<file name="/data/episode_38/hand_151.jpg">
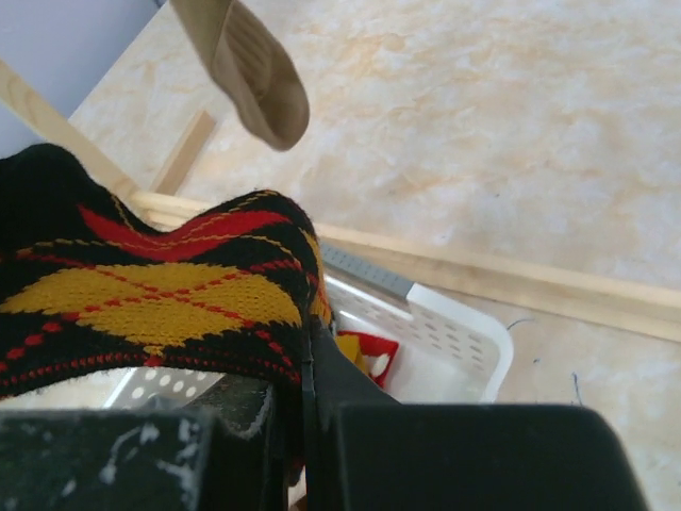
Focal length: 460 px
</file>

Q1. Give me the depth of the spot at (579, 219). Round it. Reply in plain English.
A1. The range from the camera to the spot at (579, 219) is 34 cm.

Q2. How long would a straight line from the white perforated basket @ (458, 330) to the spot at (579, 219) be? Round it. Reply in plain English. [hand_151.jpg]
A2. The white perforated basket @ (458, 330) and the spot at (579, 219) sit about 15 cm from each other.

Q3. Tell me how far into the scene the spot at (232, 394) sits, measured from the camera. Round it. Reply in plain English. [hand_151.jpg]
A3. From where the picture was taken, the spot at (232, 394) is about 8 cm away.

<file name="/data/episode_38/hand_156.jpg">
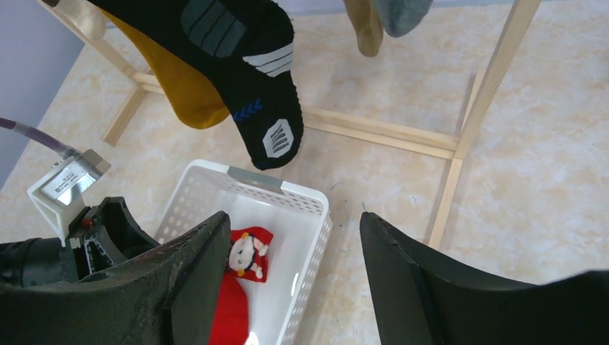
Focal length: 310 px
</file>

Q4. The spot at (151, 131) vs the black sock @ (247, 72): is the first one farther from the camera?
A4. Yes

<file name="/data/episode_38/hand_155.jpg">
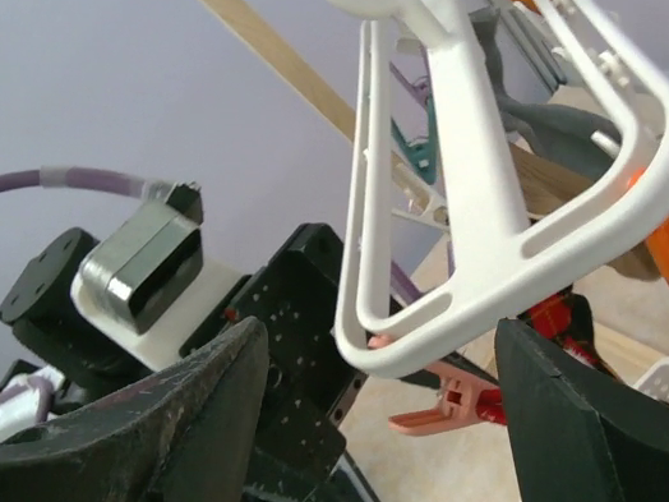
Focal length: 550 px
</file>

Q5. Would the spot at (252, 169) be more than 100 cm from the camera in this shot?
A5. No

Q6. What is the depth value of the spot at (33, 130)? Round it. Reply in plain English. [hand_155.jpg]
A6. In camera coordinates, the spot at (33, 130) has a depth of 73 cm.

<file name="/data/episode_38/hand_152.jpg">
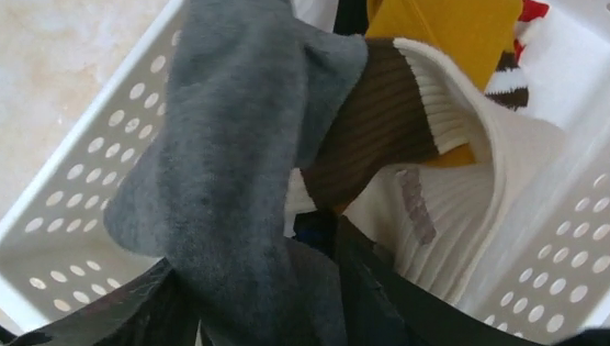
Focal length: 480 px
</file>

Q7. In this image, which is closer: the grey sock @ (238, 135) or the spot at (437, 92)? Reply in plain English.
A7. Comparing the grey sock @ (238, 135) with the spot at (437, 92), the nearer to the camera is the grey sock @ (238, 135).

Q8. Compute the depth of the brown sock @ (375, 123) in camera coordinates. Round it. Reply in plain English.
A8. As far as I can tell, the brown sock @ (375, 123) is 21 cm from the camera.

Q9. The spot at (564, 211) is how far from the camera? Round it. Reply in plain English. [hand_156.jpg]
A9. The distance between the camera and the spot at (564, 211) comes out to 36 cm.

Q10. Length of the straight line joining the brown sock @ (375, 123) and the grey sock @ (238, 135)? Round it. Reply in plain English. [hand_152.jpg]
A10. The 3D distance between the brown sock @ (375, 123) and the grey sock @ (238, 135) comes to 9 cm.

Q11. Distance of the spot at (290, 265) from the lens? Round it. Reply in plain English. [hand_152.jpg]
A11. The estimated depth of the spot at (290, 265) from the camera is 13 cm.

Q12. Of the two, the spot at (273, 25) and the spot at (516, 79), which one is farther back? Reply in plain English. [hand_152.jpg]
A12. In terms of distance to the camera, between the spot at (273, 25) and the spot at (516, 79) the larger belongs to the spot at (516, 79).

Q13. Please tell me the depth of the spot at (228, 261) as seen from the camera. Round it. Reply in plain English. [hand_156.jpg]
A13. The spot at (228, 261) appears at a camera distance of 41 cm.

